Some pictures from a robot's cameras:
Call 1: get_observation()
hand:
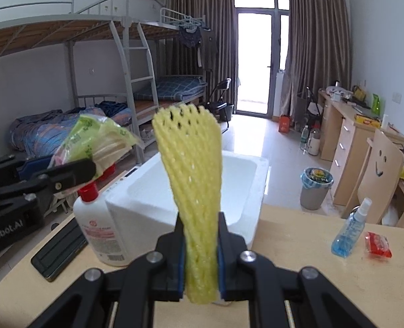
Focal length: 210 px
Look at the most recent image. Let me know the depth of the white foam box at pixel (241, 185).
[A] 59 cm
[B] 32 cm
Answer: B
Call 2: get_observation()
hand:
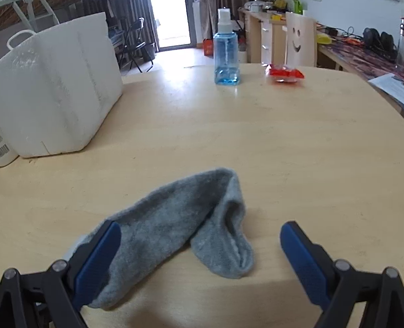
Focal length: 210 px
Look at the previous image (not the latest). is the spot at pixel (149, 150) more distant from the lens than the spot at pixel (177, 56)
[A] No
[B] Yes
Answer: A
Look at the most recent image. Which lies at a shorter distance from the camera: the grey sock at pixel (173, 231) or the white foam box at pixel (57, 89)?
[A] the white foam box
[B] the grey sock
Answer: B
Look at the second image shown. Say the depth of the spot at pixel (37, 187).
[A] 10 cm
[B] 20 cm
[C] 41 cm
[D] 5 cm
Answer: B
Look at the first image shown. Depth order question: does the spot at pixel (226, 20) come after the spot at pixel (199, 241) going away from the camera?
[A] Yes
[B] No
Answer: A
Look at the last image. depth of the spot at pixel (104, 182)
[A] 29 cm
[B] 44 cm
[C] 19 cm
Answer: C
